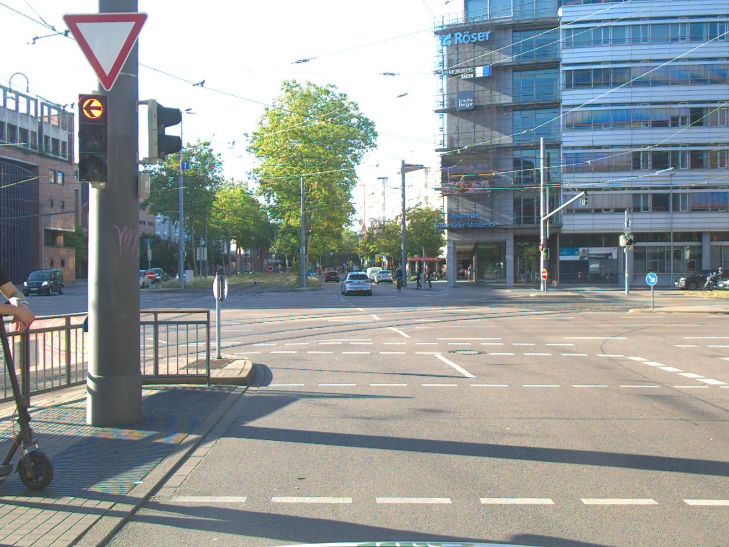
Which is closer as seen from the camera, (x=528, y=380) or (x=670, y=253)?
(x=528, y=380)

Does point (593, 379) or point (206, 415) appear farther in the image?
point (593, 379)

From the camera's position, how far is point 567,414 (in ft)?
26.6

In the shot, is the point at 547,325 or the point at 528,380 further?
the point at 547,325

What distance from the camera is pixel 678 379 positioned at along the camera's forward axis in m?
10.8

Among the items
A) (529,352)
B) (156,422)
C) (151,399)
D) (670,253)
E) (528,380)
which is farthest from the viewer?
(670,253)

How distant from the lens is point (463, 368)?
38.6 ft

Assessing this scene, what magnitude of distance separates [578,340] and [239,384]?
906cm

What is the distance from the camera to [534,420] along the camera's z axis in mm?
7759

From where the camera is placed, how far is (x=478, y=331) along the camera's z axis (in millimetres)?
18477

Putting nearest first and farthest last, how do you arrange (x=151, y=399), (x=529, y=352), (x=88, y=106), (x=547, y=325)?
(x=88, y=106), (x=151, y=399), (x=529, y=352), (x=547, y=325)

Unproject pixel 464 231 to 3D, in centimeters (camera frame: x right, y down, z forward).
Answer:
(873, -348, 6414)

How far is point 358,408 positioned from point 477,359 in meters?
5.09

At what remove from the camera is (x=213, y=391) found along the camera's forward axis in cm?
933

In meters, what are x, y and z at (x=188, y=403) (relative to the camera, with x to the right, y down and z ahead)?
(-2.03, 1.43, 8.55)

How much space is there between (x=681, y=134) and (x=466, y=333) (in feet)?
158

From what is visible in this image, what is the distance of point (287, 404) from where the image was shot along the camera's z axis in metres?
8.67

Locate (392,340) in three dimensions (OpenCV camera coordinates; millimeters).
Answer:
(641, 1428, 16562)

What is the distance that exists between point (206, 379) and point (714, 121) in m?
59.0

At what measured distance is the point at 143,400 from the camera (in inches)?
345

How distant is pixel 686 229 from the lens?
5885 cm

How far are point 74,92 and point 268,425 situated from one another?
12.0 feet

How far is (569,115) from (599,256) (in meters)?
11.5
